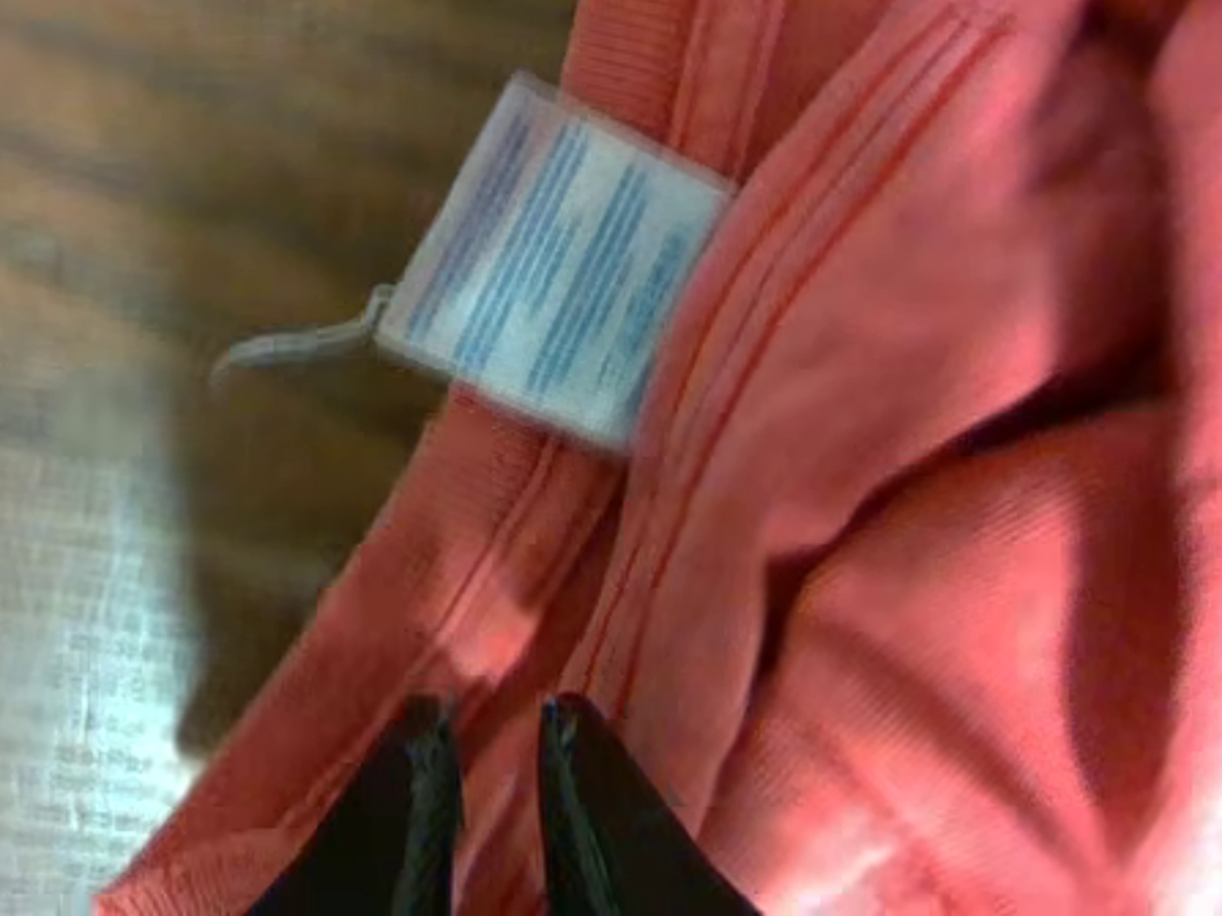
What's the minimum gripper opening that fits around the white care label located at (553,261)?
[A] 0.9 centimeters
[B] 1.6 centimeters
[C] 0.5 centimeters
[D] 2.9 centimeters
D
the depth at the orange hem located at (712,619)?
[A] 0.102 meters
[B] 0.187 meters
A
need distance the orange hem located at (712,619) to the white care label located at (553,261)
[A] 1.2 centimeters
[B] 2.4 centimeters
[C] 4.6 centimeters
C
